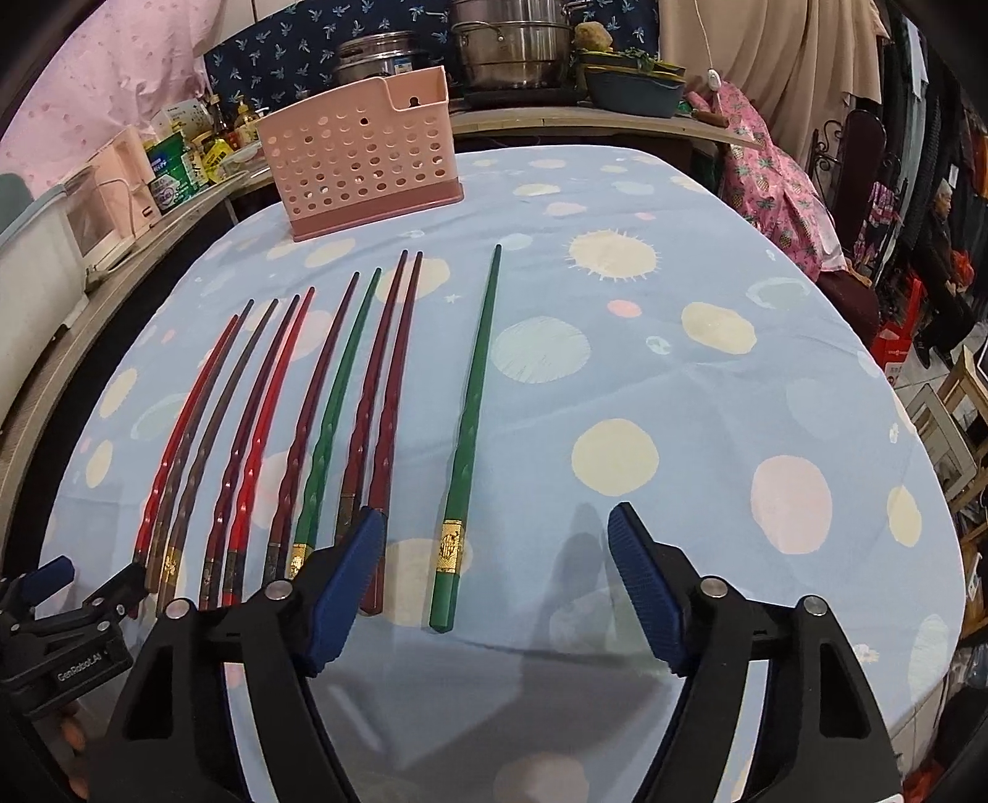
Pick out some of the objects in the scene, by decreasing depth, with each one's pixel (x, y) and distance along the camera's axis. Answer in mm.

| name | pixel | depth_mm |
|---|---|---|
| pink plastic basket | [370, 149] | 274 |
| dark red chopstick | [380, 485] | 146 |
| dark red chopstick | [349, 503] | 143 |
| dark red chopstick | [280, 534] | 136 |
| green chopstick | [305, 536] | 134 |
| dark red chopstick | [235, 558] | 129 |
| dark red chopstick | [210, 579] | 124 |
| green chopstick | [447, 577] | 121 |

